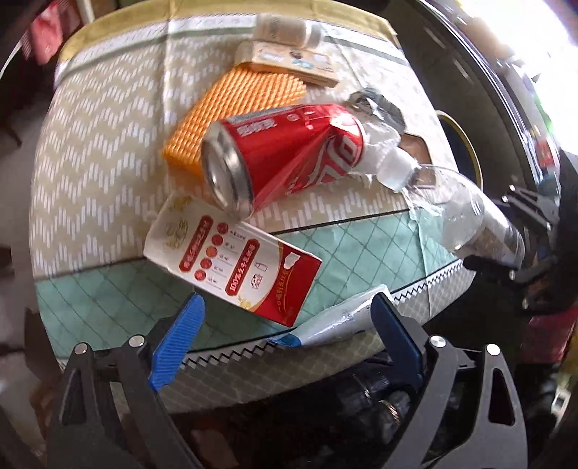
narrower than 20 mm, the milk carton?
A) Yes
B) No
B)
Work out whether the crushed cola can or the white tube is the more distant one.
A) the crushed cola can
B) the white tube
B)
